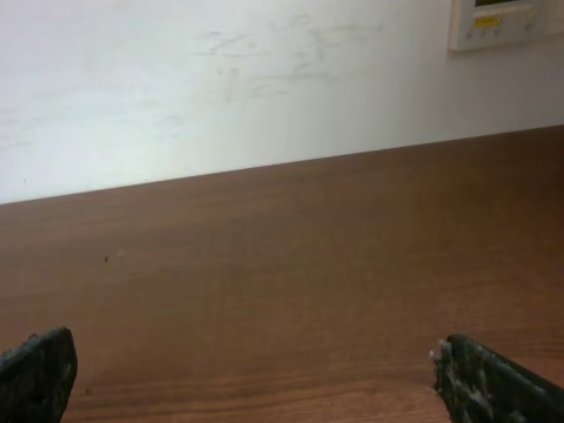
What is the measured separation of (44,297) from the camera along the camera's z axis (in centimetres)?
38.7

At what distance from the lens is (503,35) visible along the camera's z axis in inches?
21.95

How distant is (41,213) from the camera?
56.0 centimetres

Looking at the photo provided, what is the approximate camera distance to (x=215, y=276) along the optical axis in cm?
39.2

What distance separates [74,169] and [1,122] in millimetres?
119

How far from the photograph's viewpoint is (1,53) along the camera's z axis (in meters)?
0.500

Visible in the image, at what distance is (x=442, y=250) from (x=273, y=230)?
184 millimetres

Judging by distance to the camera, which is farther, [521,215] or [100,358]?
[521,215]

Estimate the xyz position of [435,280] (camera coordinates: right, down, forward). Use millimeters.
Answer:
(140, 63, 358)

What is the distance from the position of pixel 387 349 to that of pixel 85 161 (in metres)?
0.522

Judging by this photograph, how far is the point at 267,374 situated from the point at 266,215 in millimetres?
236

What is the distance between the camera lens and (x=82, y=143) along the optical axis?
0.572 metres

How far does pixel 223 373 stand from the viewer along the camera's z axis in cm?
29.0

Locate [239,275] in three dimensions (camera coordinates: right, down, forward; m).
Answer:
(-0.045, 0.066, 0.390)

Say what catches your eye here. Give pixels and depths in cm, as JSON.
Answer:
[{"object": "white wall", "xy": [182, 95], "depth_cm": 55.6}, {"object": "pale panel", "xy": [509, 21], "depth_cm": 54.9}]

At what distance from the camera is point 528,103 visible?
2.048 feet

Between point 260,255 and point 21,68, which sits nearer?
point 260,255

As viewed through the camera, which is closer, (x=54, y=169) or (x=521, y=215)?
(x=521, y=215)
